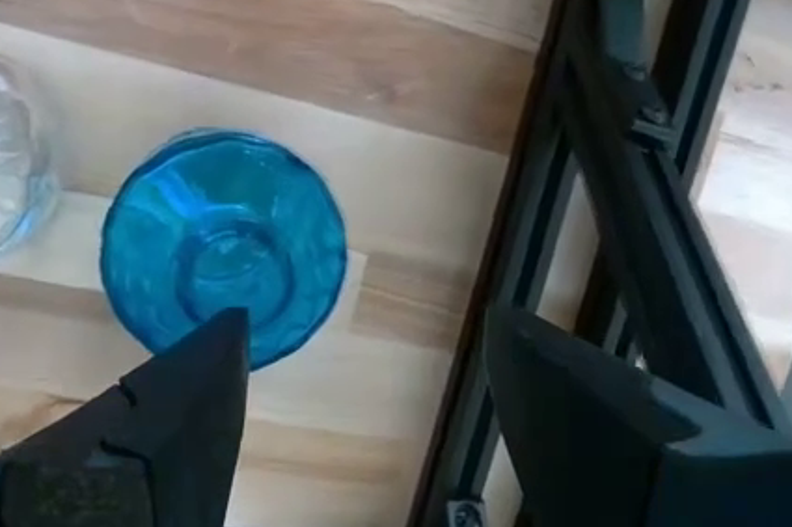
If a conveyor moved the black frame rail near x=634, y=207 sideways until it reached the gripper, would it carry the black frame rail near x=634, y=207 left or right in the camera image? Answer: left
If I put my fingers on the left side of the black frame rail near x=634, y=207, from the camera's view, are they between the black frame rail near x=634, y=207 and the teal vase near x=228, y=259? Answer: yes
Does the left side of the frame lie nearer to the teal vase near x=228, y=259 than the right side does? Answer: yes
